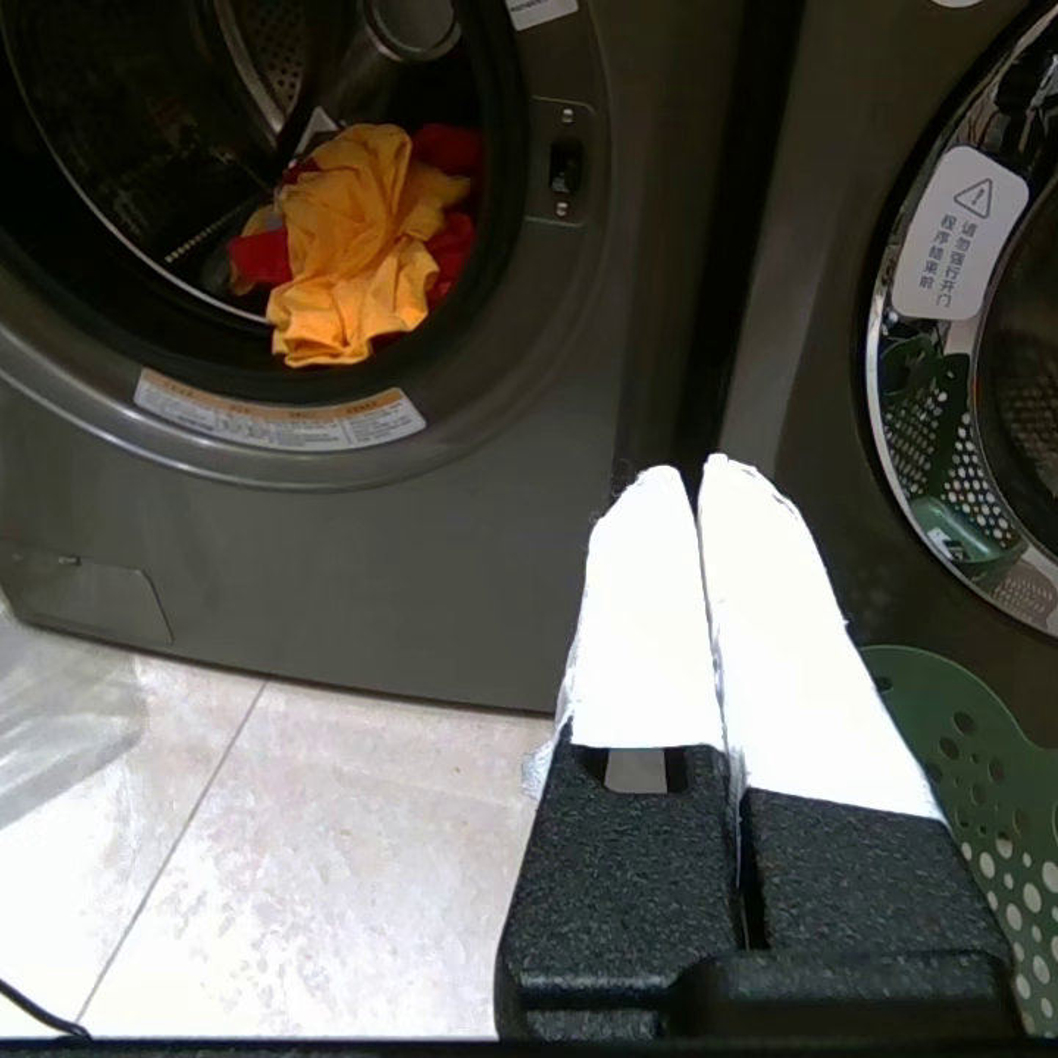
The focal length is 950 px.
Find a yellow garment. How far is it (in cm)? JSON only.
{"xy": [359, 207], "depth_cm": 78.6}
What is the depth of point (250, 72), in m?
1.106
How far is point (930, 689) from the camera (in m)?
0.692
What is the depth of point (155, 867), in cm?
83.9
